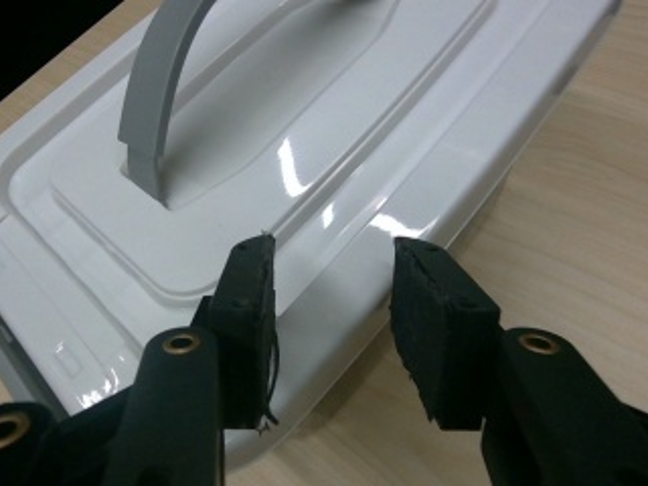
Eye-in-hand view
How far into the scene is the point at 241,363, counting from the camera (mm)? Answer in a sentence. The range from the camera to the point at 241,363 is 73 mm.
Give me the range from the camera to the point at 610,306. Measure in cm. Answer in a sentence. The distance between the lens and the point at 610,306 is 23.1 cm.
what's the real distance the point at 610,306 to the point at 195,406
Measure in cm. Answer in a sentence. Measured point to point, the point at 610,306 and the point at 195,406 are 23.9 cm apart.
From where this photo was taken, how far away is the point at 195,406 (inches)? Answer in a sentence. The point at 195,406 has a depth from the camera of 2.2 in.
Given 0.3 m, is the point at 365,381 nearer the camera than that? yes
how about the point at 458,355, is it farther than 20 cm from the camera no
